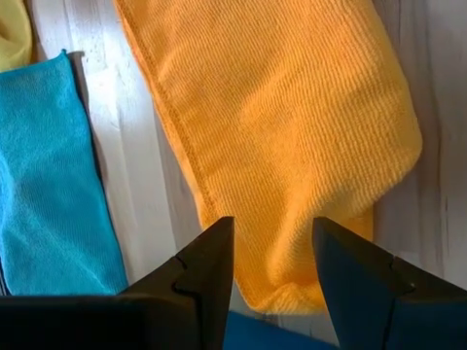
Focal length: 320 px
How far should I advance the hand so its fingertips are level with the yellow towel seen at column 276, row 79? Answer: about 6.8 centimetres
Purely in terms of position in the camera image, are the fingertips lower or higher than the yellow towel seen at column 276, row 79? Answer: lower
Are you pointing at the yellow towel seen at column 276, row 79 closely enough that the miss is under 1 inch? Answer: nope
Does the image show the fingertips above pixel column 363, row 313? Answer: yep
